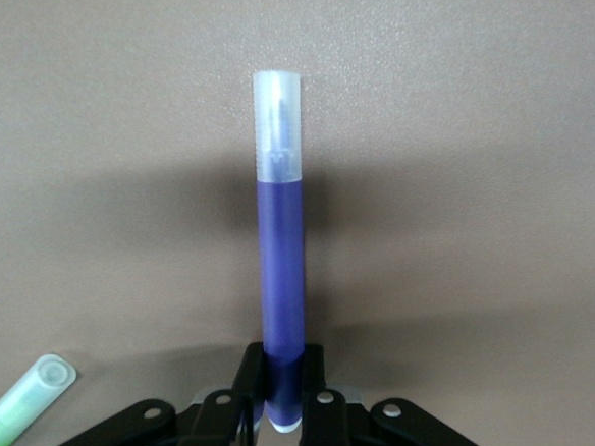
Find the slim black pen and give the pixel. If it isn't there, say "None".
None
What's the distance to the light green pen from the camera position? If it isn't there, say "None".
The light green pen sits about 6.1 in away.
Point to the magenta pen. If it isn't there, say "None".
None
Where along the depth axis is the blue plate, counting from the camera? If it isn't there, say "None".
None
